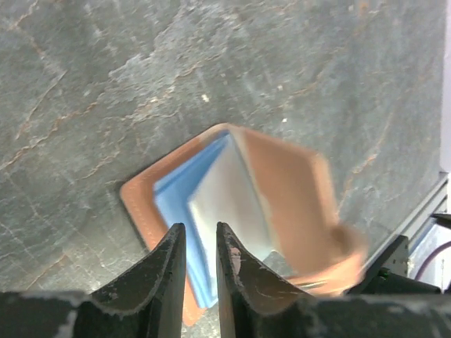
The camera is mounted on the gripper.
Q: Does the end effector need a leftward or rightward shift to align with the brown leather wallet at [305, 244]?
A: right
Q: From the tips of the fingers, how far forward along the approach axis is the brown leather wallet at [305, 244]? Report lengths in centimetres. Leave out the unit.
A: 2.3
